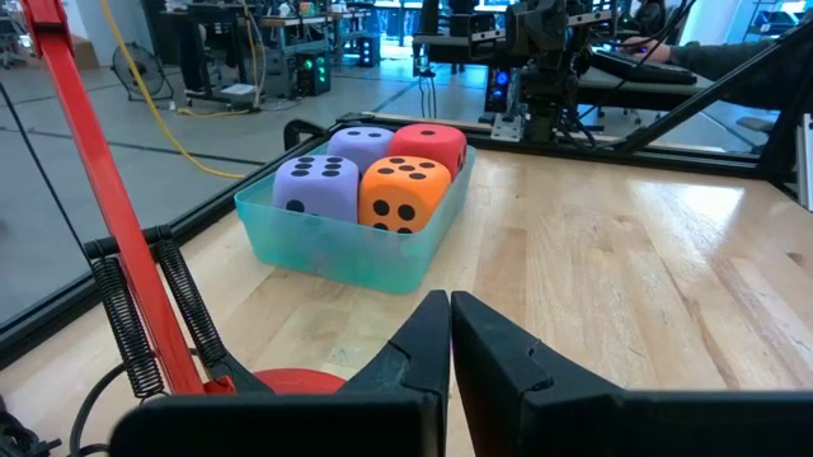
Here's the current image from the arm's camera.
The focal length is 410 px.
| forward reach from the jaw tips to the purple die seen at (360, 144) (m) | 0.379 |
| forward fingertip travel left to the dice seen at (404, 182) (m) | 0.269 |
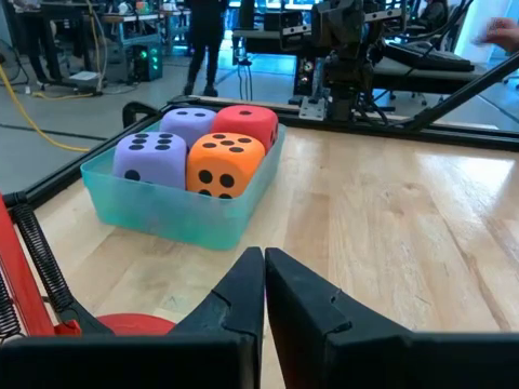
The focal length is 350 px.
| forward reach from the jaw tips to the purple die seen at (187, 122) (m) | 0.378 |
| forward fingertip travel left to the dice seen at (225, 155) (m) | 0.269 |
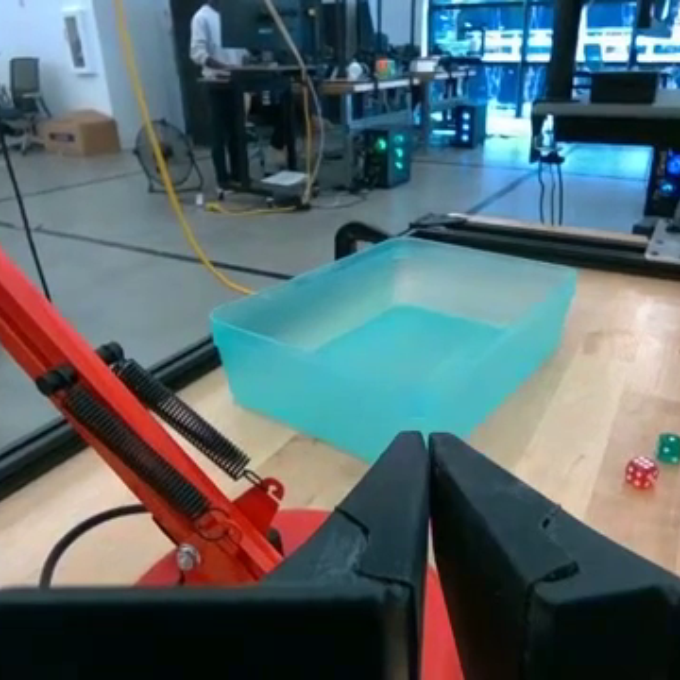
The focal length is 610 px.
| forward reach from the jaw tips to the shallow teal plastic tray seen at (391, 342) (m) | 0.410 |
| forward fingertip travel left to the red die seen at (643, 469) (m) | 0.214 |
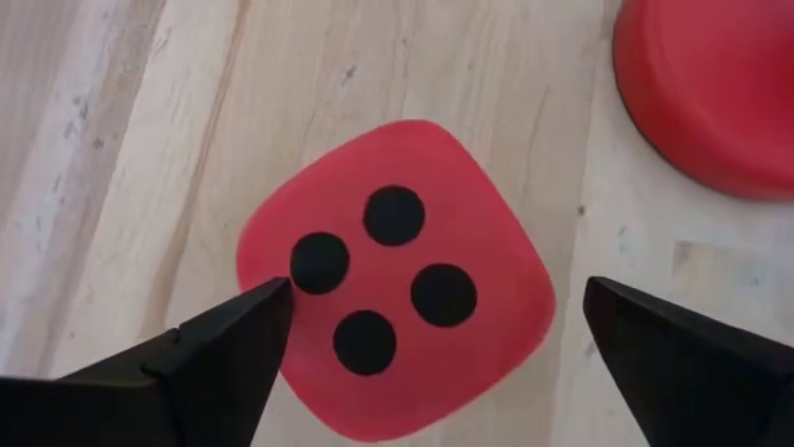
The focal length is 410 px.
| forward reach from the jaw tips to the red die seen at (390, 231) (m) | 0.005 |
